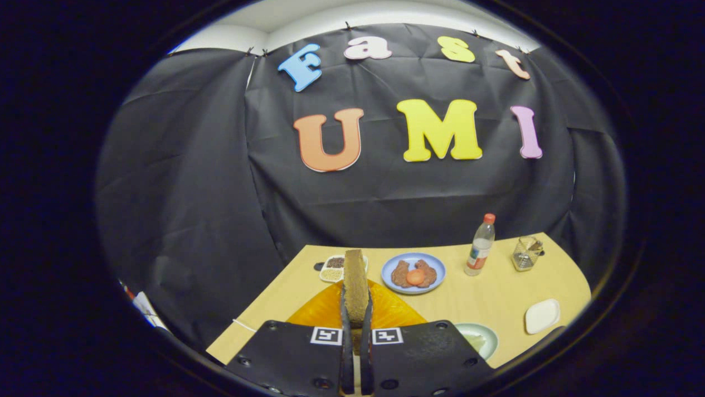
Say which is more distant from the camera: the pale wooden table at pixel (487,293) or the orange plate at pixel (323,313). pale wooden table
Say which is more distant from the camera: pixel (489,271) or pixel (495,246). pixel (495,246)
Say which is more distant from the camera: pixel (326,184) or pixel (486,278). pixel (326,184)
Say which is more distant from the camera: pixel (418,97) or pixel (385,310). pixel (418,97)
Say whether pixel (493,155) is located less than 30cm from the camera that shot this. No.
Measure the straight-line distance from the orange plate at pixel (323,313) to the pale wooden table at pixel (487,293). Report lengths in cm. 53.8
